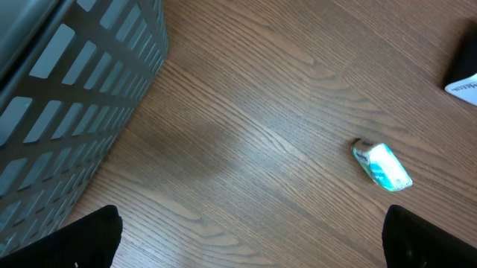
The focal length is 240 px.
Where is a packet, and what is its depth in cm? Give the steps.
Pixel: (381, 165)
Edge pixels: (368, 174), (394, 154)
Apparent size = sqrt((394 - 368)^2 + (174 - 154)^2) = 33 px
True size ≈ 4.3 cm
Depth = focal length * true size / apparent size = 240 * 4.3 / 33 = 31.3 cm
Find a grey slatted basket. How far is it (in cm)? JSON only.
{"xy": [75, 97], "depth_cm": 14.2}
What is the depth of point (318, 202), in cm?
36.3
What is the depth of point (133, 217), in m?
0.339
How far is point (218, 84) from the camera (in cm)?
34.3
